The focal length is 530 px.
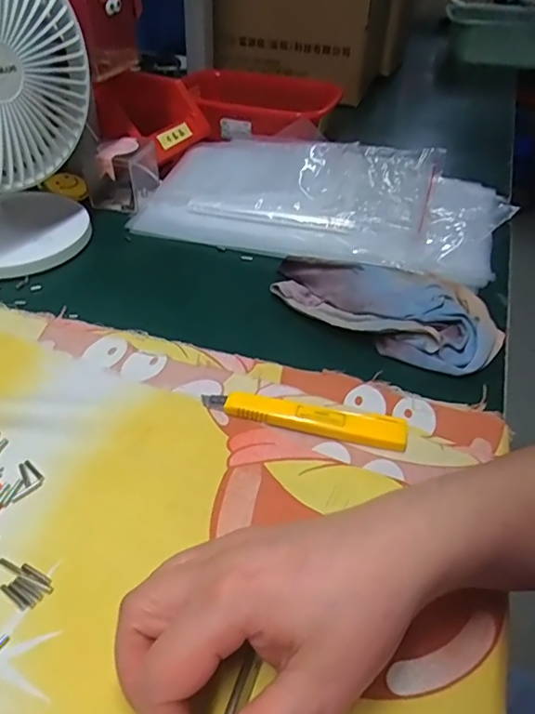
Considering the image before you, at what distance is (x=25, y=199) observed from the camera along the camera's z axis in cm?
50.4

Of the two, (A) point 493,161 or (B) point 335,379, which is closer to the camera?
(B) point 335,379

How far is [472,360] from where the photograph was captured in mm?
373

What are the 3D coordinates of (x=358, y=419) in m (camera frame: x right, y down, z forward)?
(0.057, 0.039, 0.329)

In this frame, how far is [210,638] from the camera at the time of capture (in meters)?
0.189

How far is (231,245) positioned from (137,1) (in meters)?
0.242

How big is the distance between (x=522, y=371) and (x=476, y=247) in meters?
1.188

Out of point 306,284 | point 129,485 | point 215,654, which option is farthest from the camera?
point 306,284

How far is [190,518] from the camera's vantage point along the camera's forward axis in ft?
0.933

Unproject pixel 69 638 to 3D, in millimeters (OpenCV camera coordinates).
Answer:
(-89, 126, 238)

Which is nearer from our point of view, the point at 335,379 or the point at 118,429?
the point at 118,429

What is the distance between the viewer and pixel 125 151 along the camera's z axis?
1.696 ft

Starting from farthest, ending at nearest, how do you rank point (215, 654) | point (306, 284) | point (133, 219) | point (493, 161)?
point (493, 161) → point (133, 219) → point (306, 284) → point (215, 654)

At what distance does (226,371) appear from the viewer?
0.370m

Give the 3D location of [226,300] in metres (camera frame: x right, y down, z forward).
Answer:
(-0.036, -0.049, 0.464)

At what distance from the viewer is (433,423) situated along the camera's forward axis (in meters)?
0.337

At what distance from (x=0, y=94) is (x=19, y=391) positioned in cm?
21.7

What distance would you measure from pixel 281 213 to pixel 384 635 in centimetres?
39.8

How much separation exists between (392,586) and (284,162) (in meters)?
0.461

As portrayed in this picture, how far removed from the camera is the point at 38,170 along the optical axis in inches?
16.94

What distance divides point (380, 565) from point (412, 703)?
71mm

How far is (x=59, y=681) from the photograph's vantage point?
0.737ft

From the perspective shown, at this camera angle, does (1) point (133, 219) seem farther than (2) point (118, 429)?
Yes
